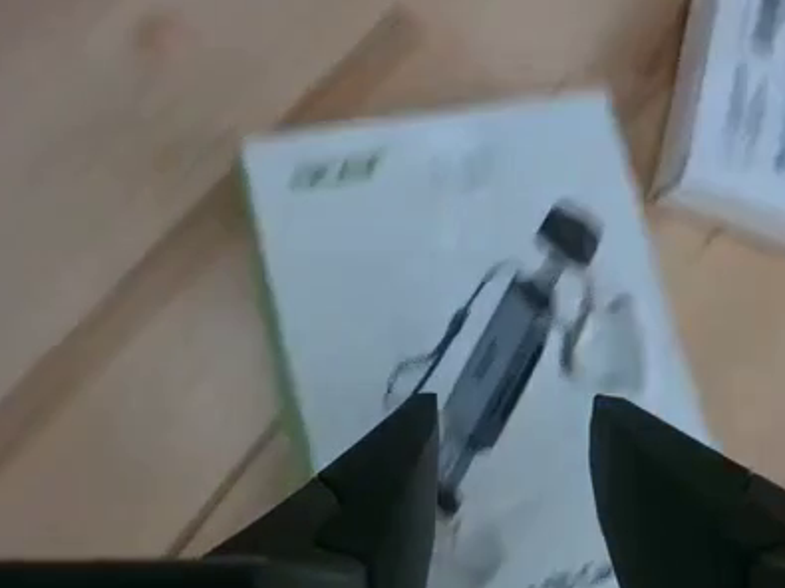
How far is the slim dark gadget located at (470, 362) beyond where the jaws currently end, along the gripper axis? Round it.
Looks like 2 cm.
